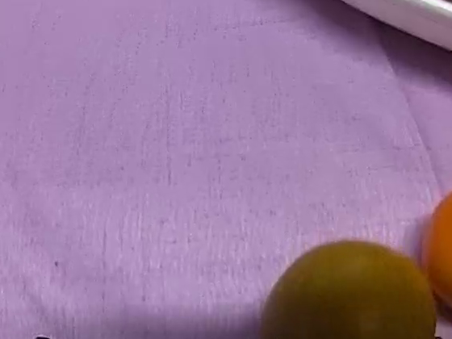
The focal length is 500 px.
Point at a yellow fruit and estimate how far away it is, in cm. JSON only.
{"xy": [349, 319], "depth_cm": 8.9}
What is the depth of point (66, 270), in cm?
12.7
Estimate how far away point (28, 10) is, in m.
0.182
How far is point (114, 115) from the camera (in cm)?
15.3
